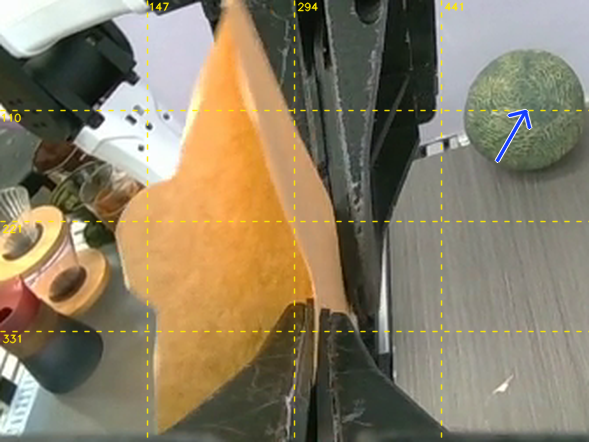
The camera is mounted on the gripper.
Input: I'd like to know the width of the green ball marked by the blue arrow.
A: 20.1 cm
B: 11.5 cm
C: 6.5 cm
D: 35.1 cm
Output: B: 11.5 cm
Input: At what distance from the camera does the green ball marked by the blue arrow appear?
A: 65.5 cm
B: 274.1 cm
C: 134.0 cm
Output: A: 65.5 cm
